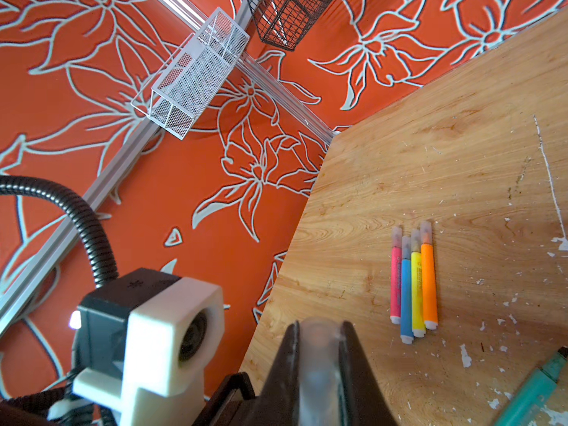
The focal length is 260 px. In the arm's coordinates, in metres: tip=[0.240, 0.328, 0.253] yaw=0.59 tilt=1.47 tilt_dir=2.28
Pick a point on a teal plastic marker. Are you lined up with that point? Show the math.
Teal plastic marker: at (528, 401)
Where the gripper would land, going straight down: (317, 335)
Gap right in the image ≈ -0.011 m, after correcting for the viewing angle (in raw pixels, the point is right of the landing spot)
Gap up in the image ≈ 0.025 m, after correcting for the viewing angle (in raw pixels, the point is below the landing spot)
Image right, in the arm's axes = (cos(yaw), sin(yaw)) = (cos(0.59), sin(0.59)) = (0.831, 0.556)
Image up, in the arm's axes = (-sin(yaw), cos(yaw)) = (-0.556, 0.831)
Move = gap right × image right + gap up × image up = -0.011 × (0.831, 0.556) + 0.025 × (-0.556, 0.831) = (-0.023, 0.015) m
Target = tip + move = (0.240, 0.328) + (-0.023, 0.015) = (0.217, 0.343) m
Length of the move = √((-0.023)² + 0.015²) = 0.027 m
Lined up (within 0.02 m)? 0.027 ≥ 0.02, so no
